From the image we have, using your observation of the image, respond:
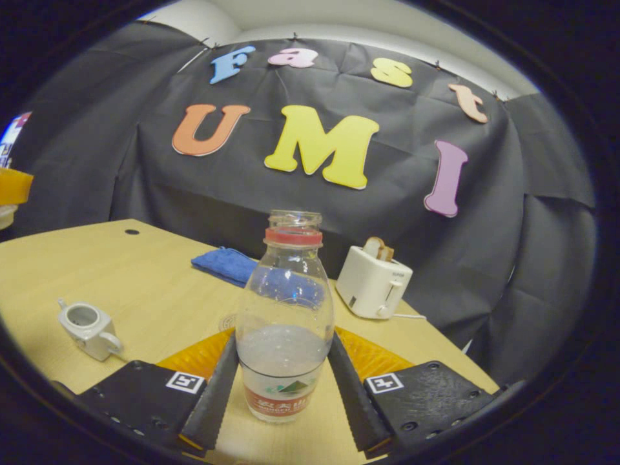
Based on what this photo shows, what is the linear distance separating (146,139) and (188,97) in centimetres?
32.6

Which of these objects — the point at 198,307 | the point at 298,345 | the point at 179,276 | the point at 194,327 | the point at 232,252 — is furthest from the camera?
the point at 232,252

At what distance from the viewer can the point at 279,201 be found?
69.2 centimetres

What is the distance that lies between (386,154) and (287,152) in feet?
1.137

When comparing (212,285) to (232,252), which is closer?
(212,285)

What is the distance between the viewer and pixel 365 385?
6.3cm

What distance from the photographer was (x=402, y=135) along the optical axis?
24.57 inches

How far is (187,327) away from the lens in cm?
24.1

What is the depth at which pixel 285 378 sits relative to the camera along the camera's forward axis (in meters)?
0.091

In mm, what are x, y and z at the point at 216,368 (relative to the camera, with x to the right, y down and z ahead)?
(-44, 77, 74)

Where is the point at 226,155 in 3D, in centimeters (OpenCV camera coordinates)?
(-31.3, -33.8, 70.0)

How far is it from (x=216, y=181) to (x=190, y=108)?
51.7 cm

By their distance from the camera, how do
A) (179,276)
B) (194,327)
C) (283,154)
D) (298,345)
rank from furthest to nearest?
(283,154) > (179,276) > (194,327) > (298,345)

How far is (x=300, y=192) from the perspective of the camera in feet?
2.254

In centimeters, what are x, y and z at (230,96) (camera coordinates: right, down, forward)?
(-34.0, -71.4, 70.0)

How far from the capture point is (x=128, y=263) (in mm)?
349

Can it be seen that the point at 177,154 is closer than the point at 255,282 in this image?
No

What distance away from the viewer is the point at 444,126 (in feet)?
1.929

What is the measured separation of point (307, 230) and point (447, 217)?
2.328ft

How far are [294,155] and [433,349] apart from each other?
2.563 ft

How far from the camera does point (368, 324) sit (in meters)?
0.450

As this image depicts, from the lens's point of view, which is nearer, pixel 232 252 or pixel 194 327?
pixel 194 327

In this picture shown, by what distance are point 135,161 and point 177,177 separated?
36.7cm
